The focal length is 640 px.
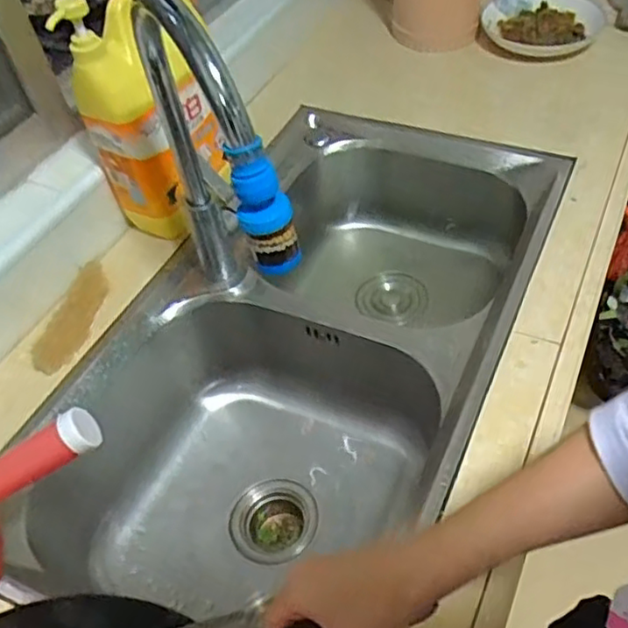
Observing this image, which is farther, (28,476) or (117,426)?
(117,426)

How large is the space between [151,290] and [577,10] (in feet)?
2.781

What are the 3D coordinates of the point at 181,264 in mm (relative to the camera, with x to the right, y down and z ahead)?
(-165, -61, 833)

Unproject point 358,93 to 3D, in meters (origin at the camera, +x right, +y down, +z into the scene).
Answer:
(0.090, -0.432, 1.283)

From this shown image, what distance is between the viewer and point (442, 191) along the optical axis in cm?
99.5

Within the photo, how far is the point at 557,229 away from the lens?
31.09 inches

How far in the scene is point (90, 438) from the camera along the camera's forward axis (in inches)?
20.21

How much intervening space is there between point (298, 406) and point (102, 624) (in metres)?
0.402

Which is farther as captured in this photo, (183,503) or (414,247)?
(414,247)

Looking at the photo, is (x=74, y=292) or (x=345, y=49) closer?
(x=74, y=292)

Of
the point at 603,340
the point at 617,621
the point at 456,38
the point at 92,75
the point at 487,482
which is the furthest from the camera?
the point at 603,340

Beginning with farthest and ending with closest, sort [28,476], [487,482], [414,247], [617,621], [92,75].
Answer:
1. [414,247]
2. [92,75]
3. [487,482]
4. [28,476]
5. [617,621]

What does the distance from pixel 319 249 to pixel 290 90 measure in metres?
0.462

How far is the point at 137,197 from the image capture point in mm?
812

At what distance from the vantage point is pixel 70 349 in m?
0.751

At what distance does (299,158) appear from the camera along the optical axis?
1006 millimetres

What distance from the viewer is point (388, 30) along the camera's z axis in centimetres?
116.1

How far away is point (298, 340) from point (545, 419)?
374 mm

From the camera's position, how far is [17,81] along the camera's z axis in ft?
2.520

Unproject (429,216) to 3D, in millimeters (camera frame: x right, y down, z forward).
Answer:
(192, -160, 1054)

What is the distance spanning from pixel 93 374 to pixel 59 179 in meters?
0.237

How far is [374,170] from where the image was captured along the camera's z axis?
1.015 metres

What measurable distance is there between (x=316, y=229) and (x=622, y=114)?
1.780 ft
